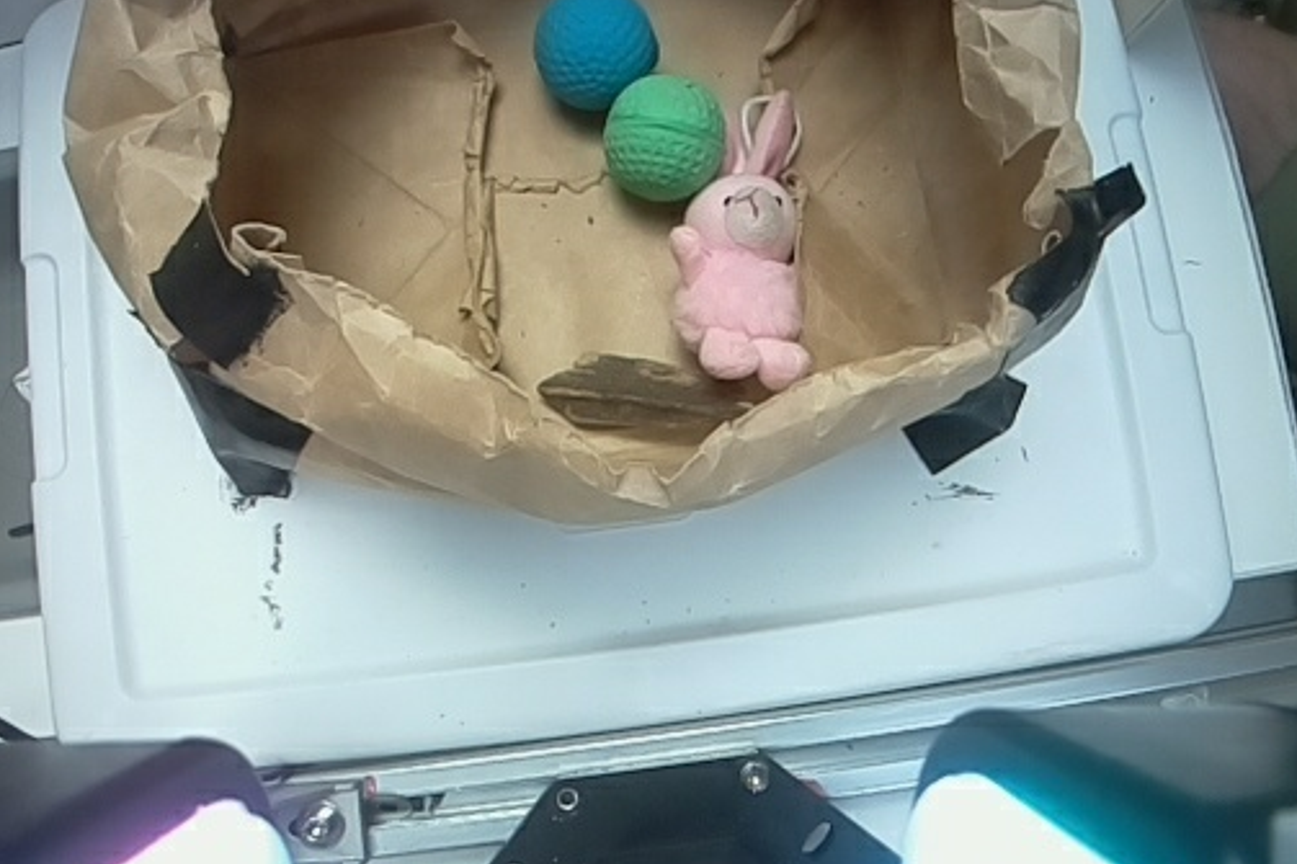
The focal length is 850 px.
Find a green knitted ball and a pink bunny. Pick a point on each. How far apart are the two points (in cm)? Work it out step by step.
Green knitted ball: pixel (666, 135), depth ≈ 26.5 cm
Pink bunny: pixel (738, 272), depth ≈ 26.8 cm
Gap in the image plane ≈ 4.8 cm
Depth gap = 26.8 − 26.5 = 0.3 cm
Total distance = √(gap in the image plane² + depth gap²) = √(4.8² + 0.3²) = 4.8 cm
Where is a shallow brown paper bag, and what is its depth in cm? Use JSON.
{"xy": [148, 94], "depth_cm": 20.4}
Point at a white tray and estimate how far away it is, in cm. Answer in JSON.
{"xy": [635, 597], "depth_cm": 28.8}
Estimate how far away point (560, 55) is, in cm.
27.4
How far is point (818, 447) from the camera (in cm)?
17.5
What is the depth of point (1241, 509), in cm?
28.7
